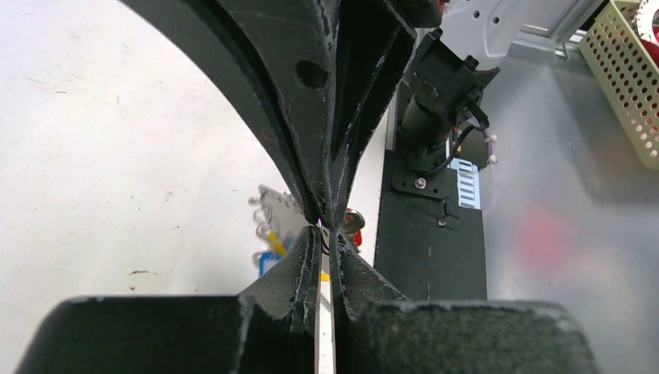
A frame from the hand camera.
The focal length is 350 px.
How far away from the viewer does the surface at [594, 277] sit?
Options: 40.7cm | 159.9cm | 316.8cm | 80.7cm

40.7cm

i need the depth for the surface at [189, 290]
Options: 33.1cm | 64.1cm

33.1cm

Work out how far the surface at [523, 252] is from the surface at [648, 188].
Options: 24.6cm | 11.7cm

24.6cm

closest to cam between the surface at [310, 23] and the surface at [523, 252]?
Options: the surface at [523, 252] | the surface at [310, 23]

the surface at [310, 23]

